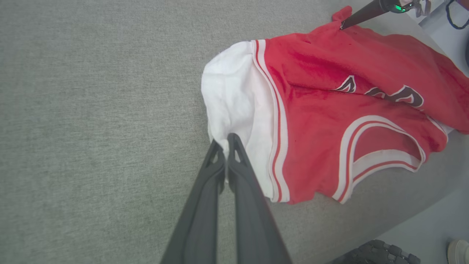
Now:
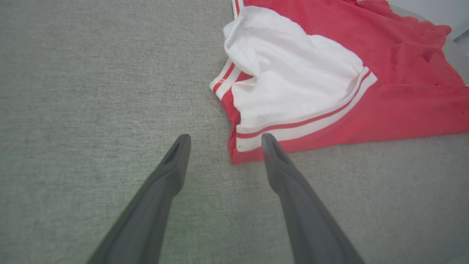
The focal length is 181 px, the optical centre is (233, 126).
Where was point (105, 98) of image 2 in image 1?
[92, 97]
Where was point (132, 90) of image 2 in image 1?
[115, 89]
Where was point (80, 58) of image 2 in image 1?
[66, 64]
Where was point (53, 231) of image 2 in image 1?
[60, 209]
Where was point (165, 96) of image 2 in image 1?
[145, 91]
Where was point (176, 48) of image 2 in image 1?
[152, 48]
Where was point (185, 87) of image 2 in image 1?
[162, 82]
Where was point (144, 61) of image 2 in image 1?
[124, 62]
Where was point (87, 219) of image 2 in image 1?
[88, 197]
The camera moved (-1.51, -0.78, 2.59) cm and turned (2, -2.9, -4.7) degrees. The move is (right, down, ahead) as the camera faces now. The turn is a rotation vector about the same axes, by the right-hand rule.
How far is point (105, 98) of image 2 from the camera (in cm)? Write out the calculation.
In image 1: (92, 97)
Lens distortion: small
Without the rotation = (92, 97) rotated by (-2, 2.9, 4.7) degrees = (109, 94)
Shift in x = 109 - 105 = 4 px, too small to triangulate
Depth by eye ≈ 13.1 cm
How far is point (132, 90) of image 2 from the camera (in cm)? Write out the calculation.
In image 1: (115, 89)
Lens distortion: small
Without the rotation = (115, 89) rotated by (-2, 2.9, 4.7) degrees = (131, 88)
Shift in y = 88 - 90 = -2 px, too small to triangulate
Depth by eye ≈ 13.8 cm
